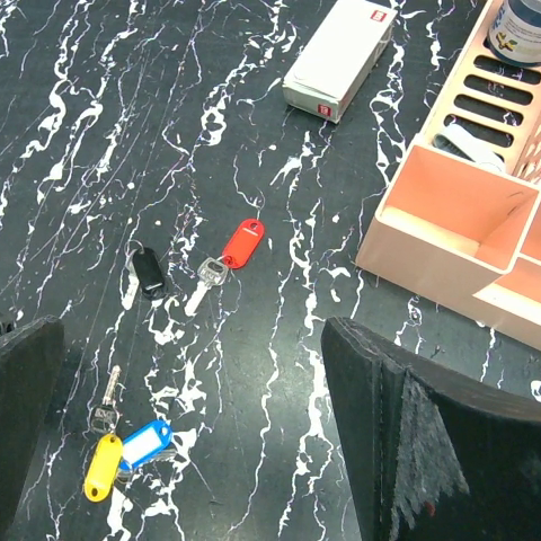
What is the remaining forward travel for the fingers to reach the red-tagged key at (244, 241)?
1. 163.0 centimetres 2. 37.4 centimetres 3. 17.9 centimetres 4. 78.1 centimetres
3.
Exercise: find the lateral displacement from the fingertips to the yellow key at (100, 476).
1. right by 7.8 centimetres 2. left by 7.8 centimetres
2.
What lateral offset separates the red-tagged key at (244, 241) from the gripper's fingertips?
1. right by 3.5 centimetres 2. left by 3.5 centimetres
1.
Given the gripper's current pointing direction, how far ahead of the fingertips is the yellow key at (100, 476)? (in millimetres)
13 millimetres.
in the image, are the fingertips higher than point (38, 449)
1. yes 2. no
1.
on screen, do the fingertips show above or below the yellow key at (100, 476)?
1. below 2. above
2.
